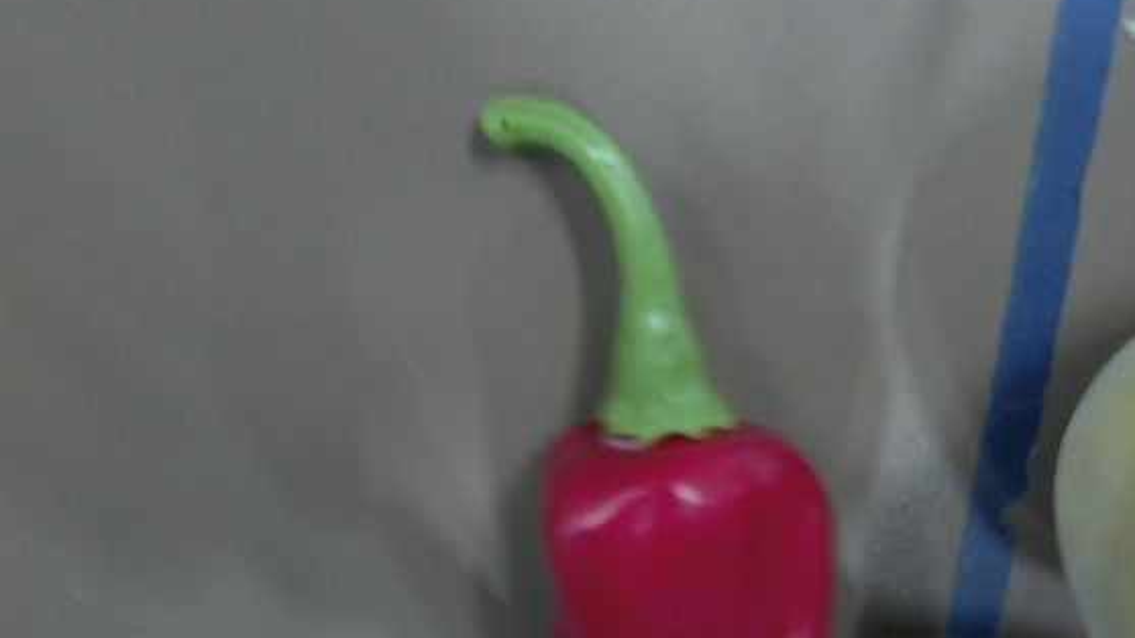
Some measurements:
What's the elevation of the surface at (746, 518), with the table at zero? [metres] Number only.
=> 0.025
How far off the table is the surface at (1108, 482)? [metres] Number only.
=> 0.032
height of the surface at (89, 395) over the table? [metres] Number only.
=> 0.000
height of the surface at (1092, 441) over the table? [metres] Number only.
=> 0.025
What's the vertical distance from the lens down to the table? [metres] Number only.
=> 0.135
